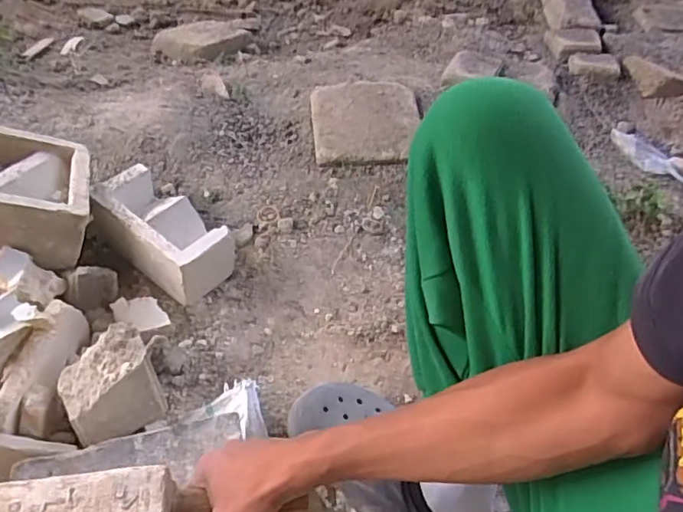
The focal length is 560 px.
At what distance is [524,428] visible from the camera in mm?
389

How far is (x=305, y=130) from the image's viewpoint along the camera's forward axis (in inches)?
41.35

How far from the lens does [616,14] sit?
4.616ft

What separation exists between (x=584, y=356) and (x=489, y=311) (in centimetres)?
8.0

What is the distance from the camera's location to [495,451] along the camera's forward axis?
0.40m

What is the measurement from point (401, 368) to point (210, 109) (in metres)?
0.66

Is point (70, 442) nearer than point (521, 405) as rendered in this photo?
No

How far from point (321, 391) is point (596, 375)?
375 mm

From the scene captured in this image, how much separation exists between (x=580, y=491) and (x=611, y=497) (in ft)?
0.08

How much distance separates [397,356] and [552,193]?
42.5 cm

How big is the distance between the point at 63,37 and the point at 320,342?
126.6 cm

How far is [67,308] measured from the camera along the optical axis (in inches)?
27.89

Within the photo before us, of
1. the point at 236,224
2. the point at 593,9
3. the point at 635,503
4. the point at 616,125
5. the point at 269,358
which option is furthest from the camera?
the point at 593,9

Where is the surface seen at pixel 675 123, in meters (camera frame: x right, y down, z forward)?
(0.702, -0.277, 1.170)

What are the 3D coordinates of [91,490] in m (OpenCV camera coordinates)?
(-0.191, 0.179, 0.426)

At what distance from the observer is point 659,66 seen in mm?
1243

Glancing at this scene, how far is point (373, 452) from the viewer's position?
0.42 meters

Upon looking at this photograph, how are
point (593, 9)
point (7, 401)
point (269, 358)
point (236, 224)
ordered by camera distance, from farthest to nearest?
1. point (593, 9)
2. point (236, 224)
3. point (269, 358)
4. point (7, 401)

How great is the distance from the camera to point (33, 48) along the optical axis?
145.6 centimetres

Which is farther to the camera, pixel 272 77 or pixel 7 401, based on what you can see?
pixel 272 77

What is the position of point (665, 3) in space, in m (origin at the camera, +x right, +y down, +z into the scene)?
(0.840, -0.653, 1.444)

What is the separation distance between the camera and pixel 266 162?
1.02 meters

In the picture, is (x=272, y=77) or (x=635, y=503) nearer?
(x=635, y=503)
